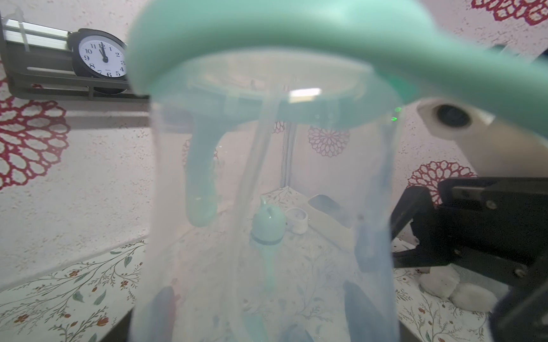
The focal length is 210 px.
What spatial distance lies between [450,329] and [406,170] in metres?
0.389

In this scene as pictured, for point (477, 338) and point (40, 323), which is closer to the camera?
point (40, 323)

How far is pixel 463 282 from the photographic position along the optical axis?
1.540 feet

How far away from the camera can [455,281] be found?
469 millimetres

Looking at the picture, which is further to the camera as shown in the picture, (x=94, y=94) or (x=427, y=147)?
(x=427, y=147)

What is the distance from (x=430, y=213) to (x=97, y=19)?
0.600m

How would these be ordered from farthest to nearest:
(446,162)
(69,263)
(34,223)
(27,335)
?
(446,162)
(69,263)
(34,223)
(27,335)

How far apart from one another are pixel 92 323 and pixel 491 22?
1031 millimetres

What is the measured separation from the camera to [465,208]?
0.178 metres

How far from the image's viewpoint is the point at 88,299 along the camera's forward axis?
0.376m

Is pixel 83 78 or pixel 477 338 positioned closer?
pixel 83 78

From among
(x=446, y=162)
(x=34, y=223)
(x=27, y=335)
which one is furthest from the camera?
(x=446, y=162)

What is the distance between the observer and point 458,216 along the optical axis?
17.6cm

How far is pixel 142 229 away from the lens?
1.838 feet

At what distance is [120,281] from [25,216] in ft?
0.706

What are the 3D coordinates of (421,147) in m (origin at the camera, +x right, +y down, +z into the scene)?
(0.434, -0.066, 0.649)

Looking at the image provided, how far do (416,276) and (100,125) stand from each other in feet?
2.634

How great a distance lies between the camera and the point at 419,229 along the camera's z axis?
0.183 m

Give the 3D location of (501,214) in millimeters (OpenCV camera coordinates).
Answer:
(160, 29, 158)

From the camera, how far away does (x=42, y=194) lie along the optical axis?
0.399 meters

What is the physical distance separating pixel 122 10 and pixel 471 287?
2.936 feet

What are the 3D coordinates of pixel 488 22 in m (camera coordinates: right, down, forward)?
(0.524, -0.342, 0.545)

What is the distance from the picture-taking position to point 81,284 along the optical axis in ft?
1.309
